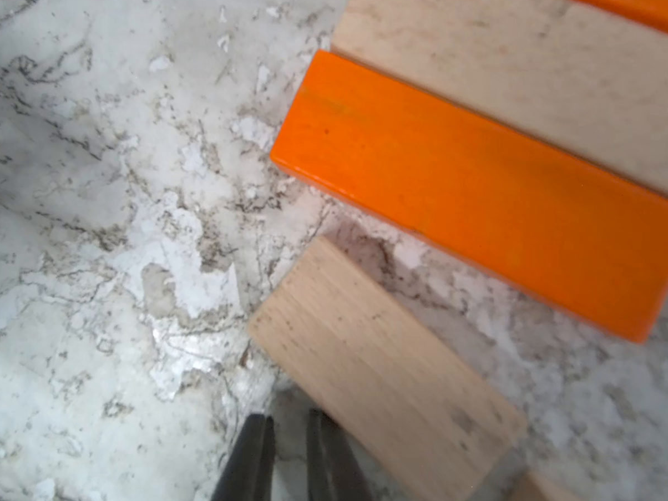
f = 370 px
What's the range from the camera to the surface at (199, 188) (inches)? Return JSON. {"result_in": 4.0}
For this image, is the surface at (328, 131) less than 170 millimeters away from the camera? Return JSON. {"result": true}
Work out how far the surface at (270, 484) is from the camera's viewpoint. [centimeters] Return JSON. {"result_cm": 8.5}
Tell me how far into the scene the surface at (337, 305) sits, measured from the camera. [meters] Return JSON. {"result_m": 0.089}
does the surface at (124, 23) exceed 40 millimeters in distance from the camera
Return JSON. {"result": true}
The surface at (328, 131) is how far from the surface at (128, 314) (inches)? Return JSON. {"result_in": 2.9}
